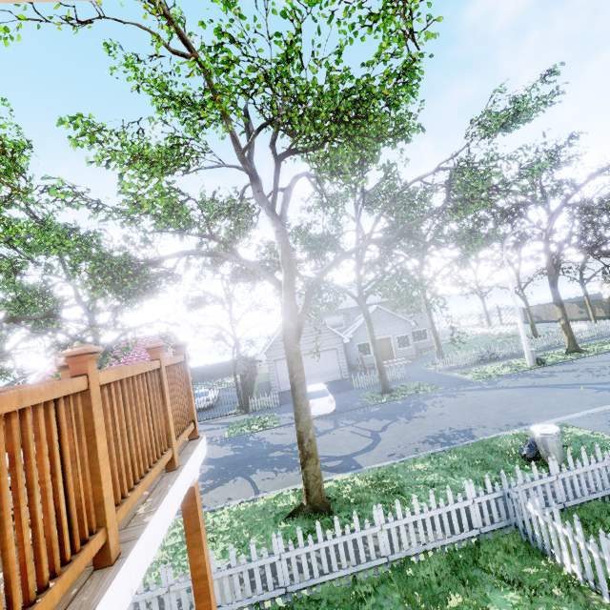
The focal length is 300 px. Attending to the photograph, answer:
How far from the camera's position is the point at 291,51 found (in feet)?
20.6

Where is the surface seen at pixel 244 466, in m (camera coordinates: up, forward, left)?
(-6.53, 12.33, 2.45)

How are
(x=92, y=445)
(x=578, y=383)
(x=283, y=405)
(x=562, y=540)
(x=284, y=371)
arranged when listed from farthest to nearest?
(x=284, y=371)
(x=283, y=405)
(x=578, y=383)
(x=562, y=540)
(x=92, y=445)

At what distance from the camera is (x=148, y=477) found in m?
2.08

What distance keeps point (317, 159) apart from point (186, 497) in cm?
733

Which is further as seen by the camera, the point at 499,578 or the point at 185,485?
the point at 499,578

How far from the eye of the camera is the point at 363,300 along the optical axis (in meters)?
19.6

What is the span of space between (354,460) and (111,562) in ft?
35.7

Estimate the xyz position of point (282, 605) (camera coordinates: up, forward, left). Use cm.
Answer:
(-549, 557, 41)

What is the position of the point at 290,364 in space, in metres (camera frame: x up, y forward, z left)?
(-1.65, 8.43, 0.41)

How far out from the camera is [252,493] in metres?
10.1

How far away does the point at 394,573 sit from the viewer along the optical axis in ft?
18.6

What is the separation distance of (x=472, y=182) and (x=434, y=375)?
1476 cm

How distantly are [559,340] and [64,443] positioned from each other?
3340 cm

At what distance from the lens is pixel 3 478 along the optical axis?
1.05 metres

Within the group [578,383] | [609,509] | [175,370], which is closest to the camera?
[175,370]

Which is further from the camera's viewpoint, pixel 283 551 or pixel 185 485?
pixel 283 551

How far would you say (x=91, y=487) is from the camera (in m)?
1.54

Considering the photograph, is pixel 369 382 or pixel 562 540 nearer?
pixel 562 540

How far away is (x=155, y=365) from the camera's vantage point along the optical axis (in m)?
2.56

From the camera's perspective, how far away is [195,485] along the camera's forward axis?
327 centimetres

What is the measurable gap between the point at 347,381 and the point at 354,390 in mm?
1279

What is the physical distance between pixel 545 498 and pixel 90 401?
9562mm
